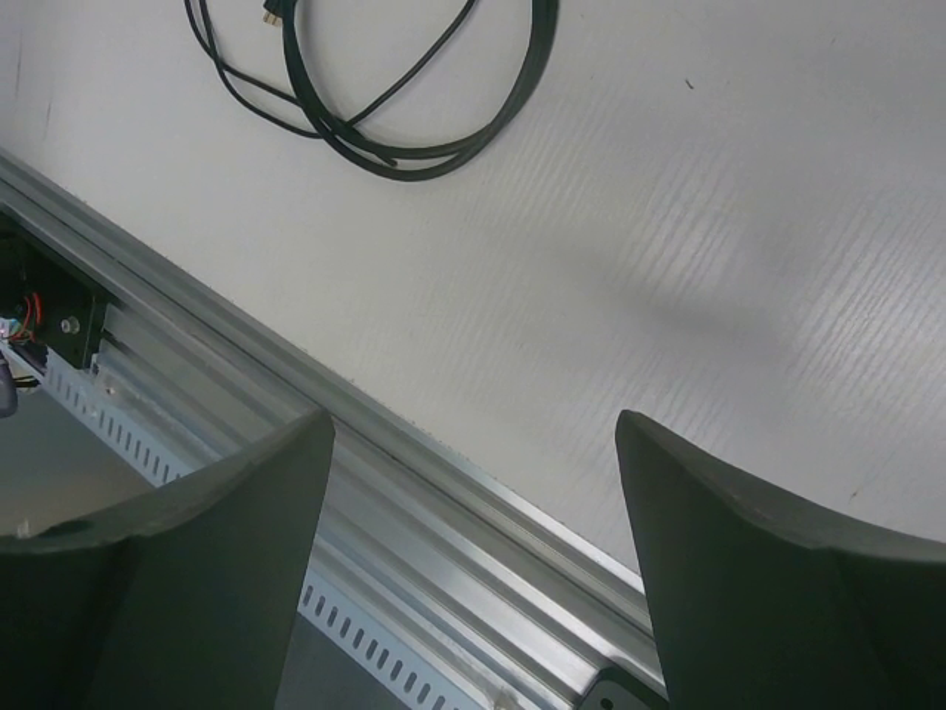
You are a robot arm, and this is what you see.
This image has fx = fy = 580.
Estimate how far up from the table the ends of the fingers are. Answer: 13.4 cm
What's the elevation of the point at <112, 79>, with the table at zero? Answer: 0.0 cm
